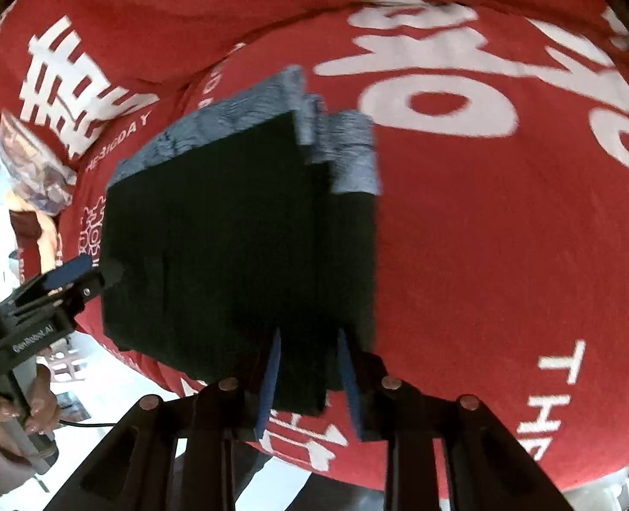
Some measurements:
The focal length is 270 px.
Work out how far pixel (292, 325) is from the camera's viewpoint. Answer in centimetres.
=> 12.5 cm
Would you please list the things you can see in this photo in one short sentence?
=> I can see a folded dark cloth with a grey-blue edge, red fabric with white lettering, black gripper jaws, another black gripper device and part of a hand.
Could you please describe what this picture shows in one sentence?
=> A pair of black gripper jaws reaches toward a folded dark cloth with a grey-blue edge lying on red fabric printed with white lettering, while a hand holds another gripper device at the left.
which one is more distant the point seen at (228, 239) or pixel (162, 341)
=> Pixel (162, 341)
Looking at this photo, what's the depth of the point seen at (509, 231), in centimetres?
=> 13.3 cm
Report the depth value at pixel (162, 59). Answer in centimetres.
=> 25.2 cm
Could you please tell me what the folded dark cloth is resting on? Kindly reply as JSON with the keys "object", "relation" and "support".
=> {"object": "folded dark cloth", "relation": "on", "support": "red fabric surface with white lettering"}
